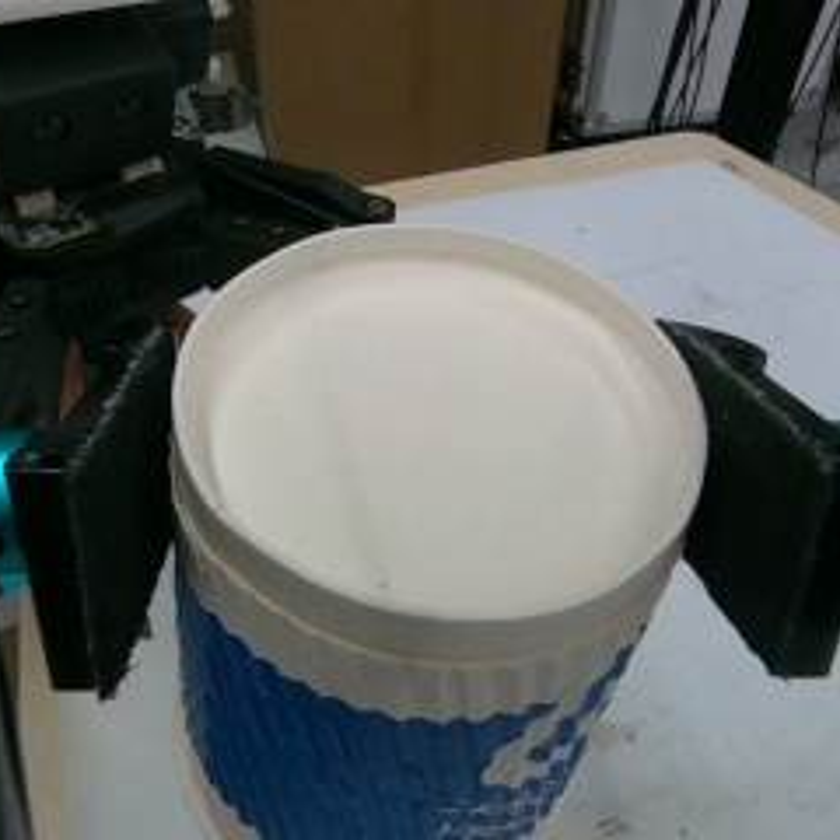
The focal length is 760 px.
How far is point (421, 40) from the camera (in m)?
1.76
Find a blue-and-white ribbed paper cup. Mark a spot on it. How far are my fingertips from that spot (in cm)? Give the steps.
Where the fingertips would meet: at (413, 463), depth: about 11.2 cm
Blue-and-white ribbed paper cup: at (439, 414), depth: about 8.6 cm
Ahead = object depth - fingertip depth = 8.6 - 11.2 = -2.6 cm
Right of the fingertips: about 0.1 cm
Down from the fingertips: about -0.7 cm
Total distance = sqrt(ahead^2 + right^2 + down^2) = sqrt((-2.6)^2 + 0.1^2 + (-0.7)^2) = 2.7 cm
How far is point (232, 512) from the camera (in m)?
0.07
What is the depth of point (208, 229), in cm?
18.7
